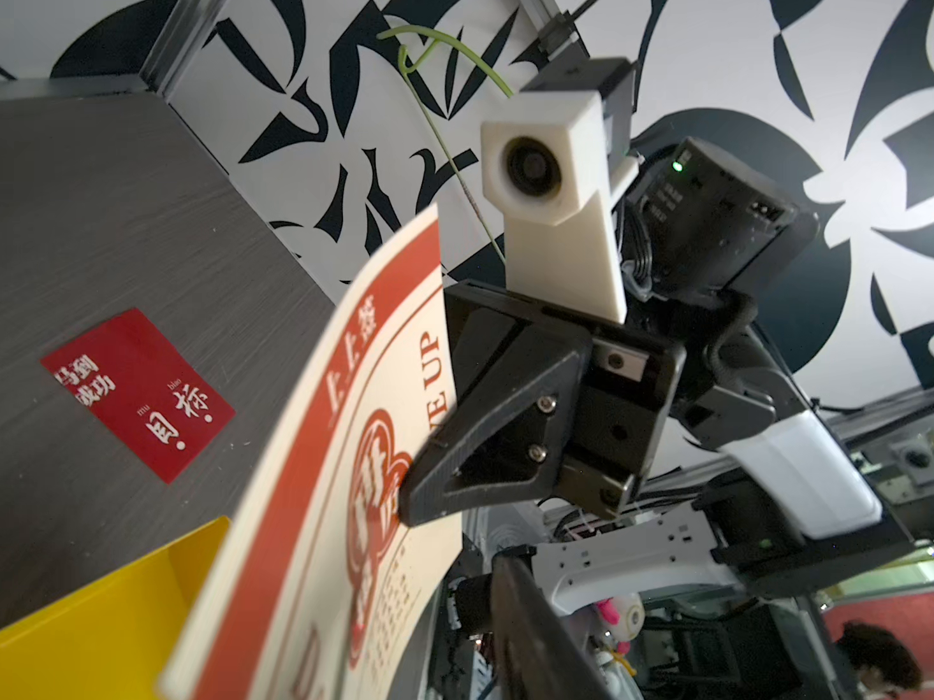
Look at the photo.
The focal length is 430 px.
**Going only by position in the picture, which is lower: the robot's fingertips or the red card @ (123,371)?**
the robot's fingertips

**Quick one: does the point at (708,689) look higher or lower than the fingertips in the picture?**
lower

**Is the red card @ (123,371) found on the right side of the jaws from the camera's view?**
nope

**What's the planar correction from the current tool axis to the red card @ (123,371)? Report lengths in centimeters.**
27.1 to the left; 11.2 down

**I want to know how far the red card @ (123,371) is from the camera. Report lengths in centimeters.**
39.8

